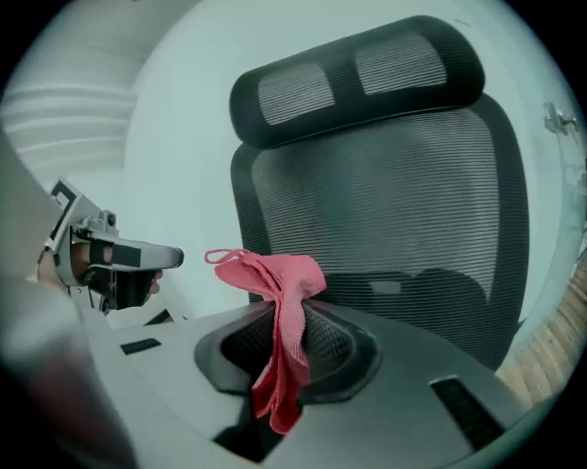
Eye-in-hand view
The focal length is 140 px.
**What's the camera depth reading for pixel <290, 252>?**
approx. 0.227 meters

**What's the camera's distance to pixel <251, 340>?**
approx. 0.067 meters

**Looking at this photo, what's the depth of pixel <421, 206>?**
approx. 0.132 meters

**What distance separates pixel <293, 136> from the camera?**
approx. 0.191 meters

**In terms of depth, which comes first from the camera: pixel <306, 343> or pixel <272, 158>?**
pixel <306, 343>

